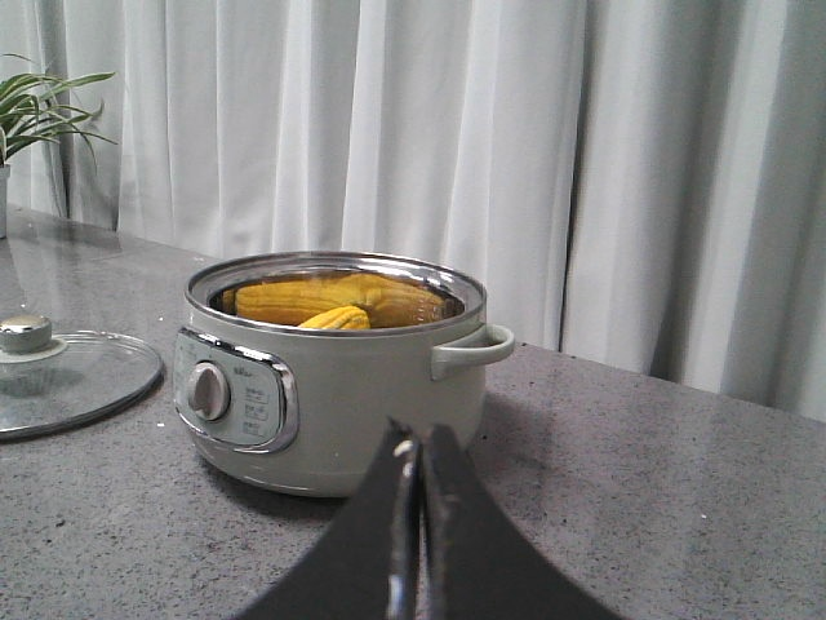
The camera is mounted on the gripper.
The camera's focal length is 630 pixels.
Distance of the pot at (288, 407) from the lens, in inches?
Somewhere near 16.1 inches.
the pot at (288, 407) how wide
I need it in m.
Around 0.229 metres across.
